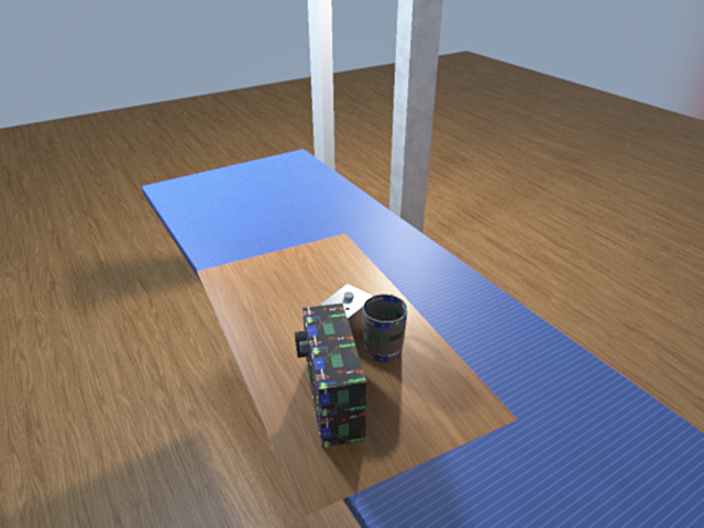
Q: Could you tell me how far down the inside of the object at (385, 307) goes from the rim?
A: 10 centimetres
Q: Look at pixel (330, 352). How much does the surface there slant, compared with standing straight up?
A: 90°
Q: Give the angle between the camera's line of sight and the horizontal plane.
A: 34°
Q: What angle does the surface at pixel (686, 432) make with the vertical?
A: 90°
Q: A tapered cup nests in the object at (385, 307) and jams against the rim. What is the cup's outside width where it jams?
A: 8 centimetres
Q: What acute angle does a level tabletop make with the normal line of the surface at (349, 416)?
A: 0°
